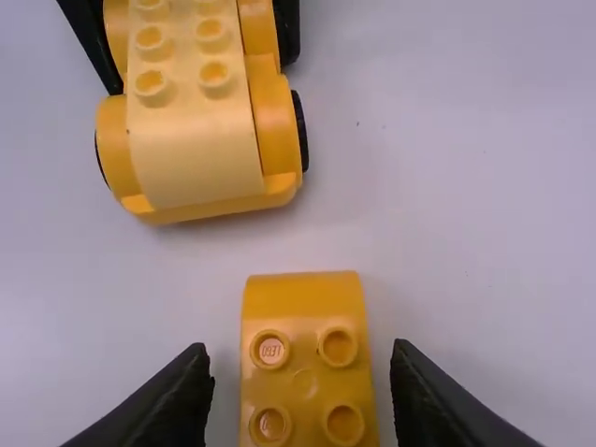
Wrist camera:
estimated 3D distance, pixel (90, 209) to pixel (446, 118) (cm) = 13
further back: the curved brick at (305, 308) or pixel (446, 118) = pixel (446, 118)
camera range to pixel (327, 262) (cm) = 12
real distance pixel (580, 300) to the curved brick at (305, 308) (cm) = 9
